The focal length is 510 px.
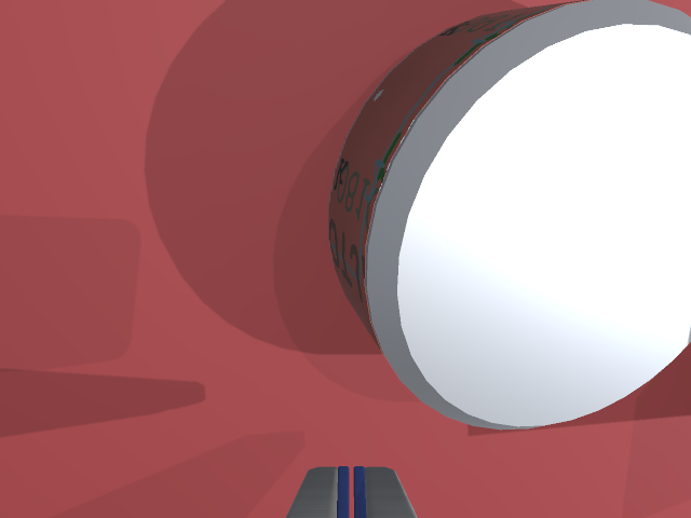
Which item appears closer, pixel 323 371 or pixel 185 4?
pixel 185 4

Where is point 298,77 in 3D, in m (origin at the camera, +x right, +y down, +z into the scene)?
(-0.009, -0.036, 0.102)

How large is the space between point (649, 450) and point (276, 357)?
0.467ft

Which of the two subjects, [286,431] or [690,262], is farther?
[286,431]

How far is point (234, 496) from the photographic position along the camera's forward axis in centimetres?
13.6

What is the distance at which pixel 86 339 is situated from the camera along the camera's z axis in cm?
10.9

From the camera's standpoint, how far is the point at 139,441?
0.12 metres

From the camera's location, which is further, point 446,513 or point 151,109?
point 446,513

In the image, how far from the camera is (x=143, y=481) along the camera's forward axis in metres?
0.13

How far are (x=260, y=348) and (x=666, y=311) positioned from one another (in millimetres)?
88

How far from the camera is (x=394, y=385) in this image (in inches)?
5.40

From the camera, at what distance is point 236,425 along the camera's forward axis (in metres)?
0.13

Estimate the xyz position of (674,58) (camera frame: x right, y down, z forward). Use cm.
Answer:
(5.4, -3.3, 8.3)

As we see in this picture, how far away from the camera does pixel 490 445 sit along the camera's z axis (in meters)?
0.16

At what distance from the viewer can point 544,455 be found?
0.541ft

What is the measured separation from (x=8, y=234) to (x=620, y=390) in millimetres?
129

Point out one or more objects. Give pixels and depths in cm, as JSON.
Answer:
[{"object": "can", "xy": [525, 210], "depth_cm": 8.6}]

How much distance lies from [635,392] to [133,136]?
0.542ft
